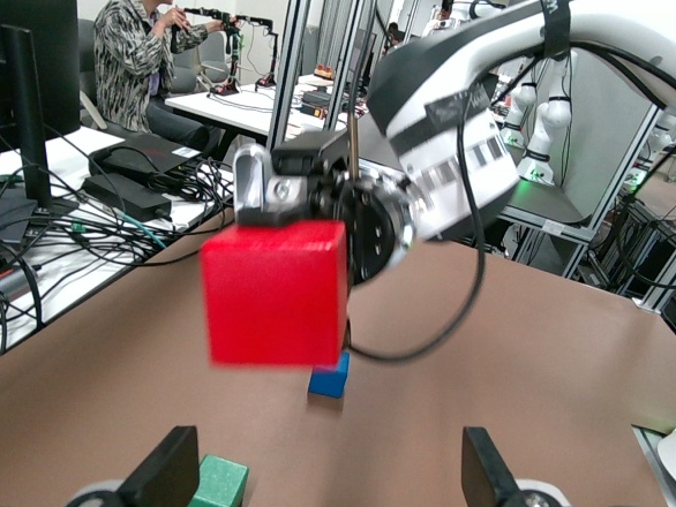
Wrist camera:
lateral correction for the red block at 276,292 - Left
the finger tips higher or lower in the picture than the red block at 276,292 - Lower
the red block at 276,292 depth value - 9.8in
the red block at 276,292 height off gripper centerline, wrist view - Up 1.6in
